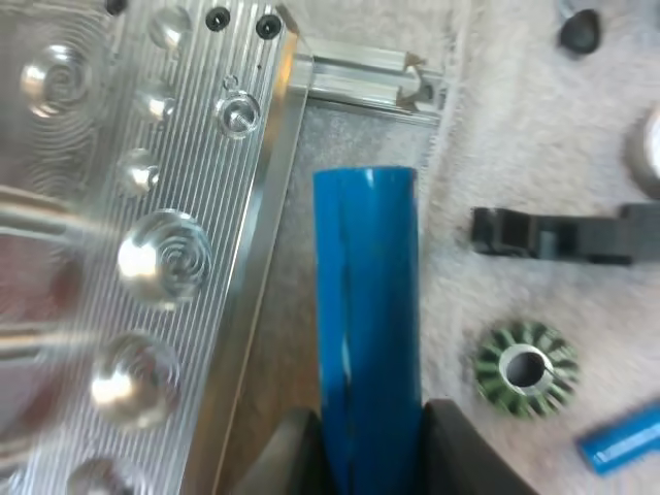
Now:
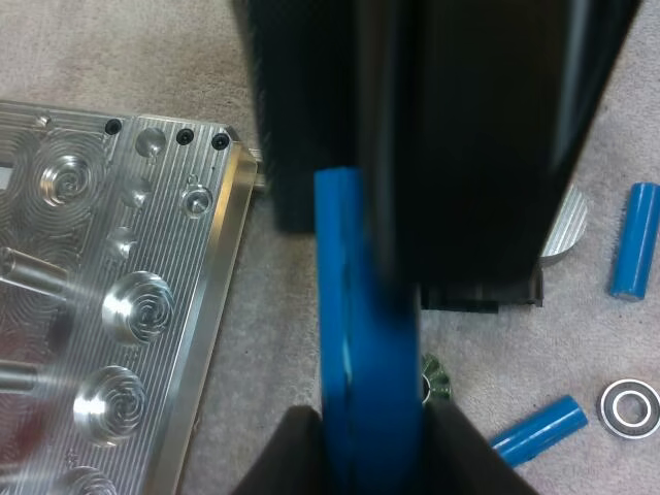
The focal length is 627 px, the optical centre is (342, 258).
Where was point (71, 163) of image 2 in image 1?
[63, 56]
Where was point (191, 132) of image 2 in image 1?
[226, 12]
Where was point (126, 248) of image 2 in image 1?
[144, 175]
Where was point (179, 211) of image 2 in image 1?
[215, 128]
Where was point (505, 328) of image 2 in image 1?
[638, 285]
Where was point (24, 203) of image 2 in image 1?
[5, 113]
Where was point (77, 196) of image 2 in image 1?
[75, 103]
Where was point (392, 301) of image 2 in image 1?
moved
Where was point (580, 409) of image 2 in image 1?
out of view
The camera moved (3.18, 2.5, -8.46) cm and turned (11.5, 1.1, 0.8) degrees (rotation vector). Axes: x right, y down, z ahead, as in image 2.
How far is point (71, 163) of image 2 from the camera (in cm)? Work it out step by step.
Same point in image 1: (63, 56)
Lens distortion: small
Corrected for the turn = (63, 56) rotated by (-11.5, -1.1, -0.8) degrees = (59, 191)
Shift in y = 191 - 163 = 28 px
Pixels from centre = 191 - 258 = -67 px
Depth = (focal length * move down - pixels from centre * move ahead) / shift = (627 * 2.5 - (-67) * (-8.46)) / 28 = (1567.5 - 566.82) / 28 = 1000.68 / 28 = 35.7 cm
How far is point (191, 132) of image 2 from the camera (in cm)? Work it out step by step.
Same point in image 1: (226, 12)
Lens distortion: small
Corrected for the turn = (226, 12) rotated by (-11.5, -1.1, -0.8) degrees = (218, 149)
Shift in x = 218 - 191 = 27 px
Pixels from centre = 218 - 342 = -124 px
Depth = (focal length * move right - pixels from centre * move ahead) / shift = (627 * 3.18 - (-124) * (-8.46)) / 27 = (1993.86 - 1049.04) / 27 = 944.82 / 27 = 35.0 cm
